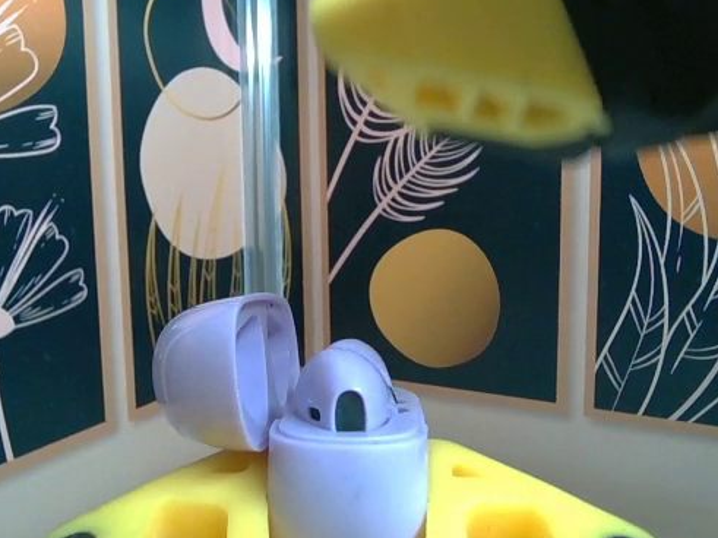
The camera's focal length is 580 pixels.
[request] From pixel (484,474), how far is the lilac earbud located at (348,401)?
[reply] 2.3 cm
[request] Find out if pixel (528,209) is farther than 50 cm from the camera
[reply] yes
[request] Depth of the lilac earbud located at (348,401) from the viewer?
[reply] 7.1 cm
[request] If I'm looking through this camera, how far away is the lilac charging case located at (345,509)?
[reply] 6.4 cm
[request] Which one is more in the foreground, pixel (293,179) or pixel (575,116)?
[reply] pixel (575,116)
